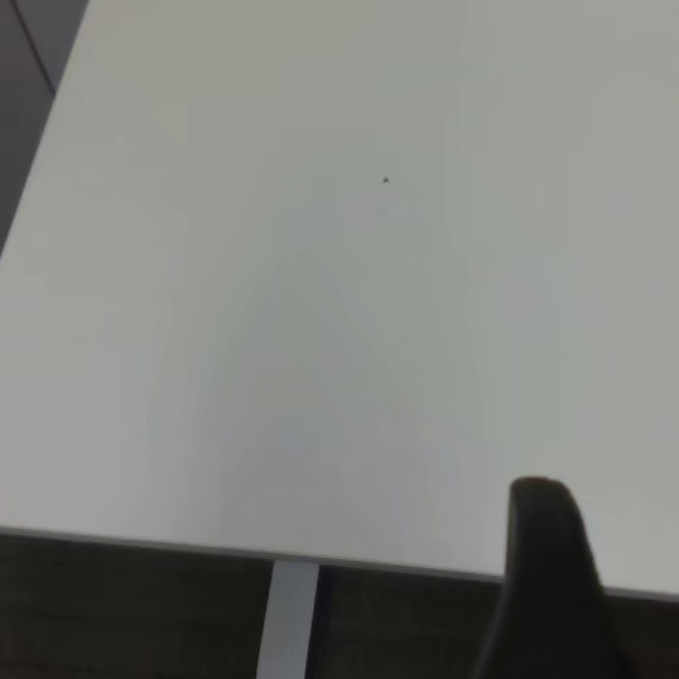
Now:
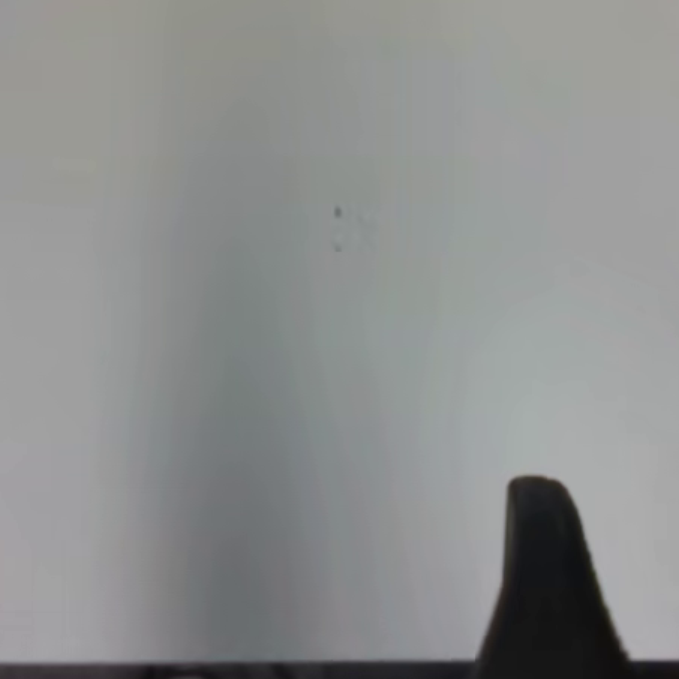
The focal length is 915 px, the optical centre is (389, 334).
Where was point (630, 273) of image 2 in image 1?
[648, 252]
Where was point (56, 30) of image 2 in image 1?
[168, 25]
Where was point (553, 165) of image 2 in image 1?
[583, 162]
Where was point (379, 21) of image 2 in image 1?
[440, 45]
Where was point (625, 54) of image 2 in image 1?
[648, 88]
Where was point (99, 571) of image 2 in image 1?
[123, 453]
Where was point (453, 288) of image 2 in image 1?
[486, 248]
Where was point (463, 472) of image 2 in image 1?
[484, 403]
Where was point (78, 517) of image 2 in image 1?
[112, 403]
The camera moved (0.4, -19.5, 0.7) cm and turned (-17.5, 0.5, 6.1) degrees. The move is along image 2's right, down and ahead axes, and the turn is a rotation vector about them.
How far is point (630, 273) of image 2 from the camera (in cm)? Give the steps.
Same point in image 1: (648, 252)
Lens distortion: small
Without the rotation = (648, 252) rotated by (17.5, -0.5, -6.1) degrees = (634, -76)
Shift in y = -76 - 273 = -349 px
Pixels from centre = -76 - 334 = -410 px
Depth = (focal length * move down - pixels from centre * move ahead) / shift = (915 * (-19.5) - (-410) * 0.7) / (-349) = (-17842.5 - (-287)) / (-349) = -17555.5 / (-349) = 50.3 cm
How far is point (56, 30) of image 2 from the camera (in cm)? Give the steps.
Same point in image 1: (168, 25)
Lens distortion: small
Without the rotation = (168, 25) rotated by (17.5, -0.5, -6.1) degrees = (68, -303)
Shift in y = -303 - 30 = -333 px
Pixels from centre = -303 - 334 = -637 px
Depth = (focal length * move down - pixels from centre * move ahead) / shift = (915 * (-19.5) - (-637) * 0.7) / (-333) = (-17842.5 - (-445.9)) / (-333) = -17396.6 / (-333) = 52.2 cm
